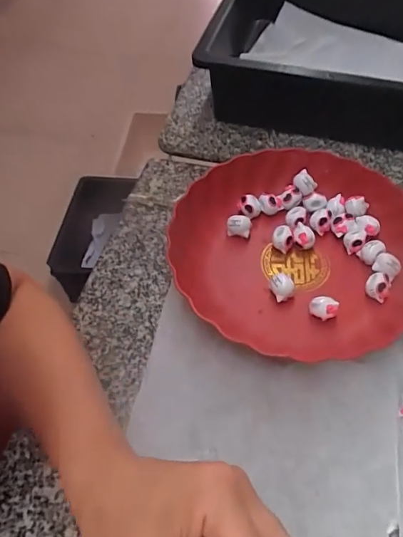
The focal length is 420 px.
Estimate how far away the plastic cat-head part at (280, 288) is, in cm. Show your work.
Edge pixels: (279, 272), (279, 303)
Physical size ≈ 3.0 cm
Size in pixels = 303 − 272 = 31 px
Depth = focal length × physical size / size in pixels = 420 × 3.0 / 31 = 40.6 cm
